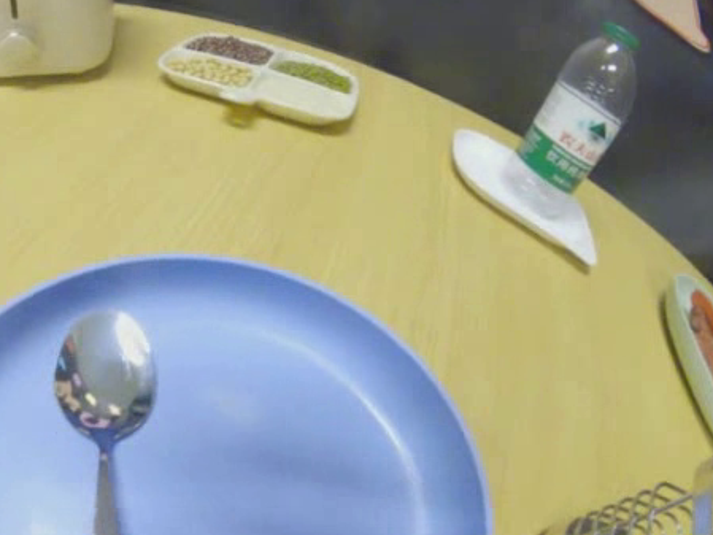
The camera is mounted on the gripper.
The surface at (x=394, y=373) is how far from the camera?
roughly 210 millimeters
Assess if the round blue plate seen at (x=299, y=464) is at a larger distance from the camera than the surface at (x=99, y=161). (Y/N)
N
From the camera, how far is the surface at (x=227, y=467)?
roughly 166 millimeters
